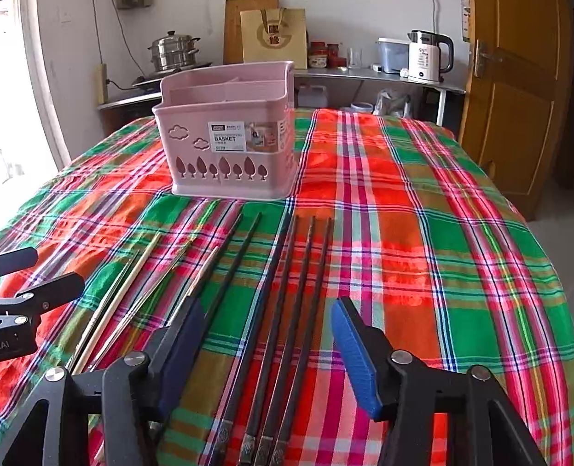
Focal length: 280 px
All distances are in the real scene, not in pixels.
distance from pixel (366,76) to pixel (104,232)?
119.2 centimetres
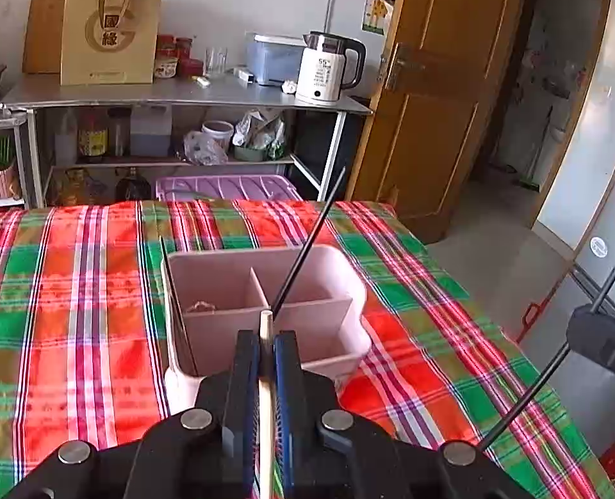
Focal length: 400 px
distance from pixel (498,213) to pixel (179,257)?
298.8 centimetres
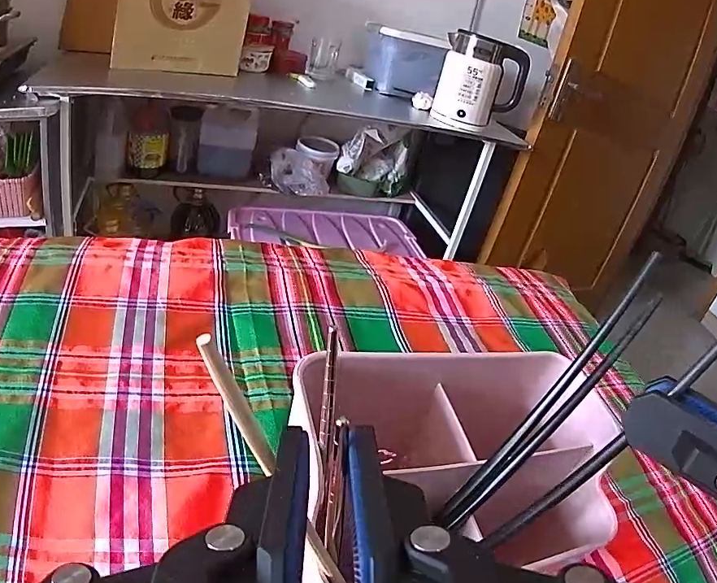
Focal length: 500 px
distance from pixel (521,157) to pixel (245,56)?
78.4 centimetres
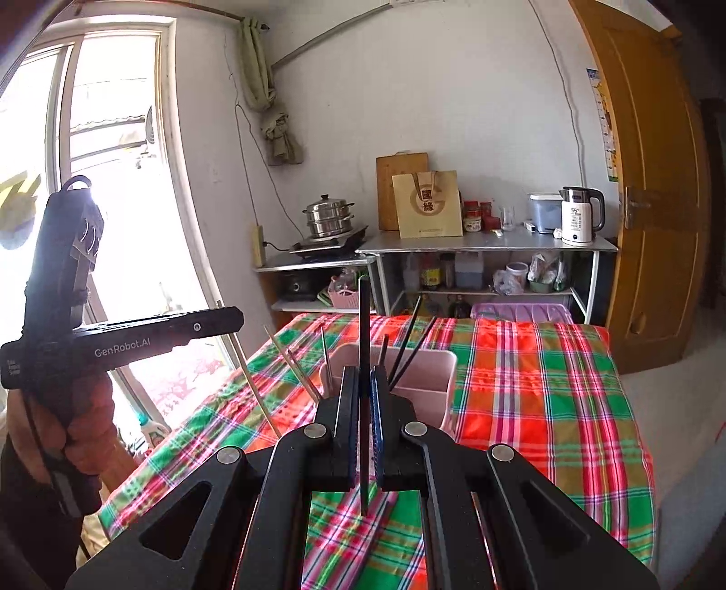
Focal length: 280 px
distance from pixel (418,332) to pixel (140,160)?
270.6 centimetres
